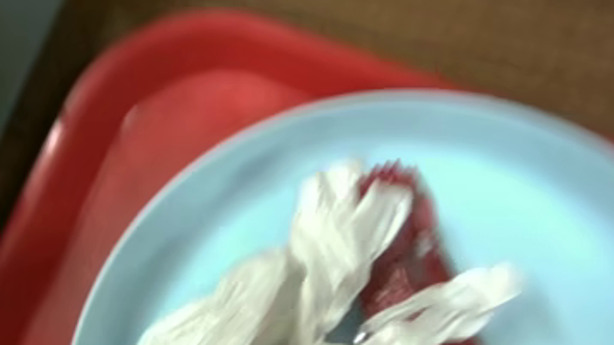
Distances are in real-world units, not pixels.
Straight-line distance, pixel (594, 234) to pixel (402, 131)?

It's about 5.8 centimetres.

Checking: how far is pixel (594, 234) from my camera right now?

About 16.2 centimetres from the camera.

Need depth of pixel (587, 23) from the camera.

I'd estimate 19.4 centimetres.

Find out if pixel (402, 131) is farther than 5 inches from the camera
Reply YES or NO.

YES

